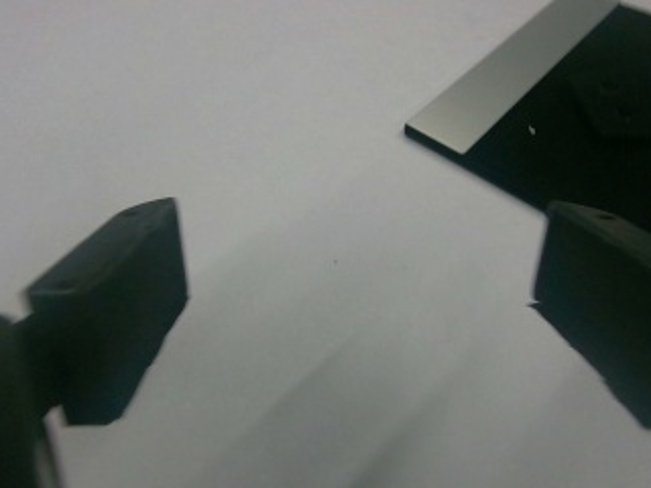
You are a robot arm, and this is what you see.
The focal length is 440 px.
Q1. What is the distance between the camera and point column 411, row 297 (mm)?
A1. 148 millimetres

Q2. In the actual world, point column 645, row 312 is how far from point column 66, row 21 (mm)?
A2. 313 millimetres

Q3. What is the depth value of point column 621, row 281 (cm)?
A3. 7.5 centimetres

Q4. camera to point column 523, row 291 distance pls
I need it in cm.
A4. 14.7 centimetres

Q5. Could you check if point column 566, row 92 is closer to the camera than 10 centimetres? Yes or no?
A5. no

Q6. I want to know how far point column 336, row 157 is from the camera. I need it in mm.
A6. 186 millimetres

